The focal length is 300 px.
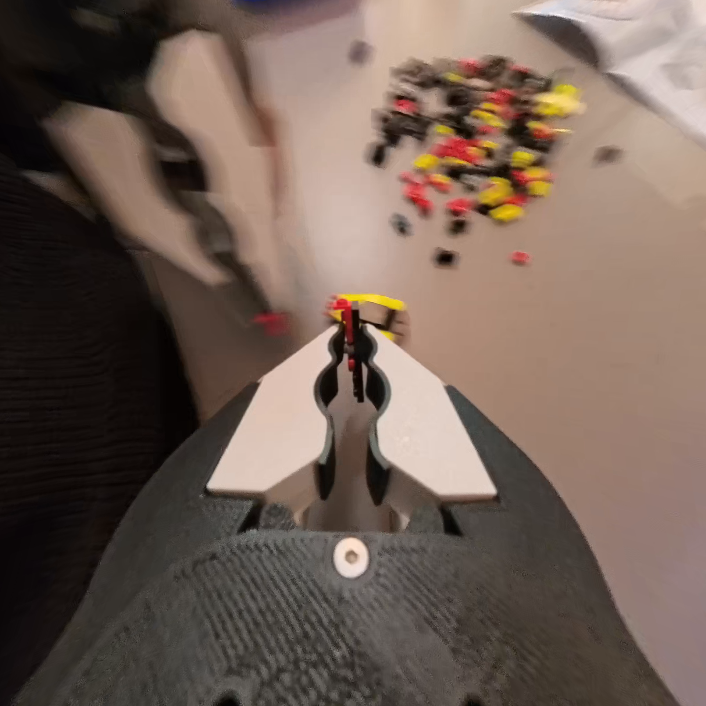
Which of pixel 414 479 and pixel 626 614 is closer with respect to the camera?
pixel 414 479

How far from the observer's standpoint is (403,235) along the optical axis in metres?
0.226

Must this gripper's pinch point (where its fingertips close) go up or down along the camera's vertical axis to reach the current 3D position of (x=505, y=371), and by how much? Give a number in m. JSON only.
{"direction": "down", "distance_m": 0.026}

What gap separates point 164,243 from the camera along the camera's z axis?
11.8 centimetres

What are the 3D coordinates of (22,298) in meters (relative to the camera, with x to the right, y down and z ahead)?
(-0.180, -0.030, 0.161)

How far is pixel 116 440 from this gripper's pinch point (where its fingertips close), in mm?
137

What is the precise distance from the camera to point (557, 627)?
43 mm

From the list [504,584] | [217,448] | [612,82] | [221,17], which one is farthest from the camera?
[612,82]

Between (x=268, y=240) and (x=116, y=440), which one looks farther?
(x=116, y=440)

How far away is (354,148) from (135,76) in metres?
0.183

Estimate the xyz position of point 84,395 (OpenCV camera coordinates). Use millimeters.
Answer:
(-144, 23, 159)

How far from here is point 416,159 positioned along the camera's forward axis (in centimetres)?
25.2

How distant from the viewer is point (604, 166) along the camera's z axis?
0.776 ft

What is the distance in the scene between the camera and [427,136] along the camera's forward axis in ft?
0.832

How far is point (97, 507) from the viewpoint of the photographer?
0.142 meters

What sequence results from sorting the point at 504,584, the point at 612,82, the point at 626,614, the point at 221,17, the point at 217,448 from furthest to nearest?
the point at 612,82 → the point at 626,614 → the point at 221,17 → the point at 217,448 → the point at 504,584

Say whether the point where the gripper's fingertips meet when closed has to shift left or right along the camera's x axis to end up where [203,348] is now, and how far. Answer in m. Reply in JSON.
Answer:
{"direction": "left", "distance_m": 0.102}

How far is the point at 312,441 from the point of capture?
0.247 ft

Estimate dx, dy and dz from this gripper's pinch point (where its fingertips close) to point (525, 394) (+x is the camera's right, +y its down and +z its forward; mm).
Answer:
(105, 40, 28)

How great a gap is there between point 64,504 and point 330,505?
0.418ft

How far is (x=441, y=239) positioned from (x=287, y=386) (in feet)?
0.603

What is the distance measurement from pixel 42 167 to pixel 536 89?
0.425 meters

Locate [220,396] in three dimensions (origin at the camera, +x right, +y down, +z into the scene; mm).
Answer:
(-85, 28, 190)

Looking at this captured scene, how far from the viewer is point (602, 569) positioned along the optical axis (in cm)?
15.0

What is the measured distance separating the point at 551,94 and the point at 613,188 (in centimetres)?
11.3

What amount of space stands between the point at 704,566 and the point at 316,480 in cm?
21.4

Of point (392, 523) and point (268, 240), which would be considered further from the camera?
point (392, 523)
